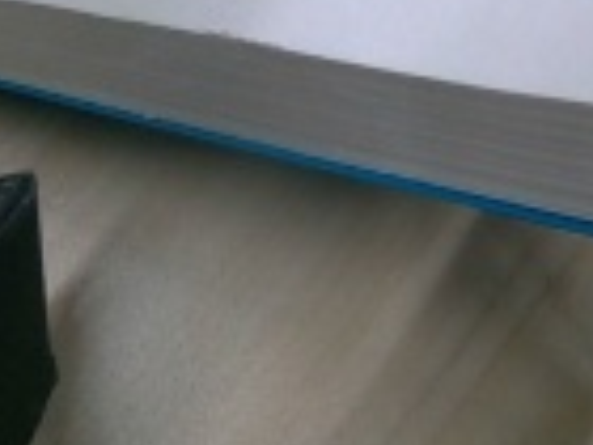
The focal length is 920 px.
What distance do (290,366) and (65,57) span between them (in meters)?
0.046

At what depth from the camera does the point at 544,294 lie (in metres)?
0.122

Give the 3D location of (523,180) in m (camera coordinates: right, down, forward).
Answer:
(0.019, -0.004, 0.078)

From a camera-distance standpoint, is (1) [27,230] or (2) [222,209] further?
(2) [222,209]

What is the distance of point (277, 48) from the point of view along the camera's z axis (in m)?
0.087

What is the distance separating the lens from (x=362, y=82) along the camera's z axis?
0.279 feet

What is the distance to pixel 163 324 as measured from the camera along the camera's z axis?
0.116m

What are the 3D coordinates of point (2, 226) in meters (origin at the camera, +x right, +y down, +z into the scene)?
(-0.026, 0.000, 0.081)

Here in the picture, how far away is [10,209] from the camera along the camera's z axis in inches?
3.30

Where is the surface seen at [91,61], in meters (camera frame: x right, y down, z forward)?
(-0.022, -0.018, 0.098)

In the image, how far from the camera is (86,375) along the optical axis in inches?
4.43

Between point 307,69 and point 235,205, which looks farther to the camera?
point 235,205

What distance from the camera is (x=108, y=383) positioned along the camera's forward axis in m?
0.112

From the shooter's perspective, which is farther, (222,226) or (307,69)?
(222,226)

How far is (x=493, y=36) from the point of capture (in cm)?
8.2

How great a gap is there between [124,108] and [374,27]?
32 mm

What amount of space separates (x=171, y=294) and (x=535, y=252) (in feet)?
0.159

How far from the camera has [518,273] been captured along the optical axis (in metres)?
0.123

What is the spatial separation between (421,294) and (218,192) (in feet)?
0.098

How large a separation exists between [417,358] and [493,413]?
0.037 feet

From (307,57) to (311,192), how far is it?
0.041 meters
